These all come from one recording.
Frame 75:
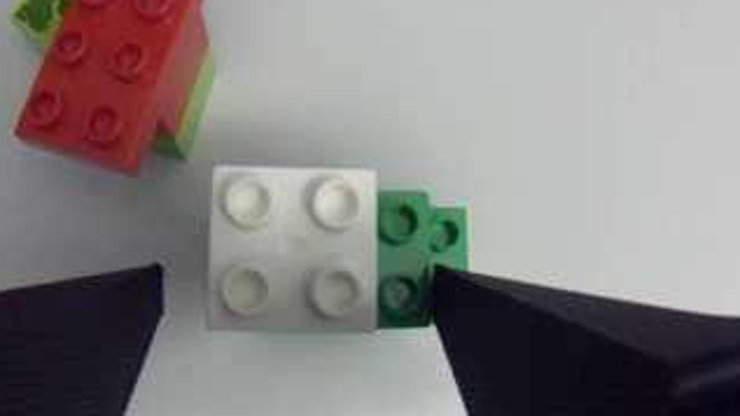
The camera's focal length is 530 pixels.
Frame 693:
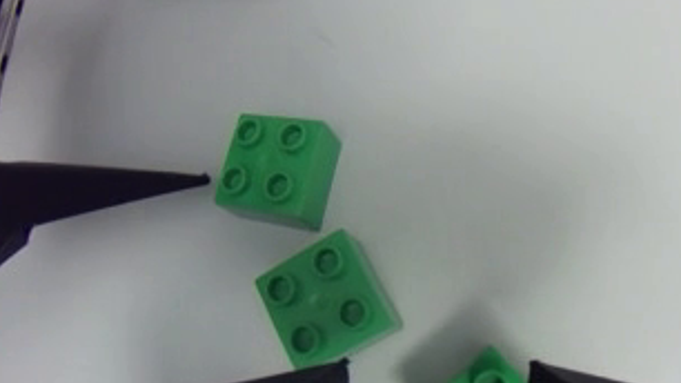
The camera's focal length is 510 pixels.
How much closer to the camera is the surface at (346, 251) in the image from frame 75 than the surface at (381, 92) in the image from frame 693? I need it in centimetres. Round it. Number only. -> 7
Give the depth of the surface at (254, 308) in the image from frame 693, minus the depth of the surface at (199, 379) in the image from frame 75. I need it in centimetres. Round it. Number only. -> 2
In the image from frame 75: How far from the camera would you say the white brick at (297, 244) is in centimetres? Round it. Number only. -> 10
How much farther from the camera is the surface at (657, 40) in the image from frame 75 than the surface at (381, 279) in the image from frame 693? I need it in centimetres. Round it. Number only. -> 4
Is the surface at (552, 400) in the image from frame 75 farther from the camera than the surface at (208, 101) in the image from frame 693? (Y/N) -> N
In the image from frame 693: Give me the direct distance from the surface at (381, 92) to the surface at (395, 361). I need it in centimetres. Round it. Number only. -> 9
